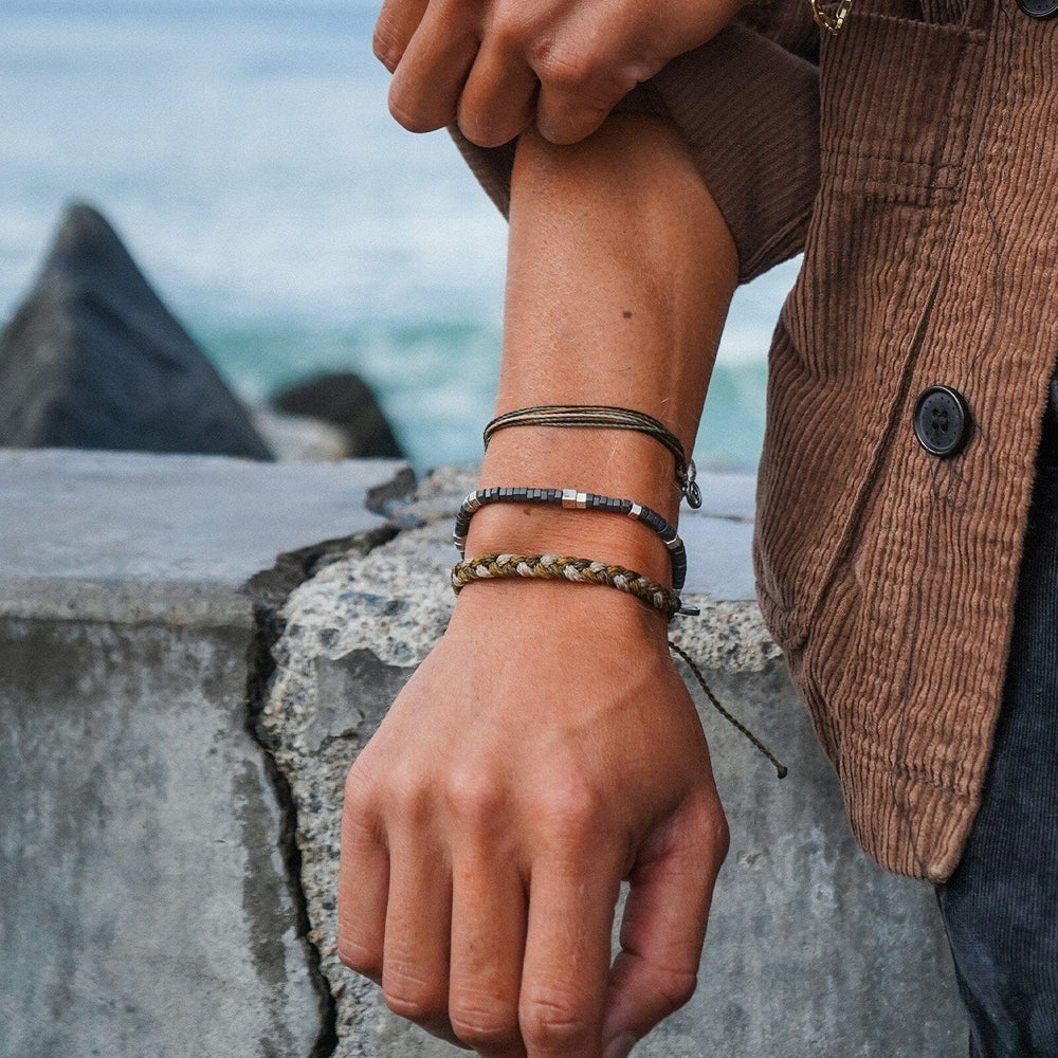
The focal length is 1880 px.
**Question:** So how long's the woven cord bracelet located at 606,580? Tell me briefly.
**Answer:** Around 11.2 centimetres long.

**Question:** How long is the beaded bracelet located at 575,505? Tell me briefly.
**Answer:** Roughly 6.7 centimetres.

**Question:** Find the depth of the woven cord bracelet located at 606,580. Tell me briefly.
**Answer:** Around 57.4 centimetres.

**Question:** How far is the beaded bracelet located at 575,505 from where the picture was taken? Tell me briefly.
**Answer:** Around 58.1 centimetres.

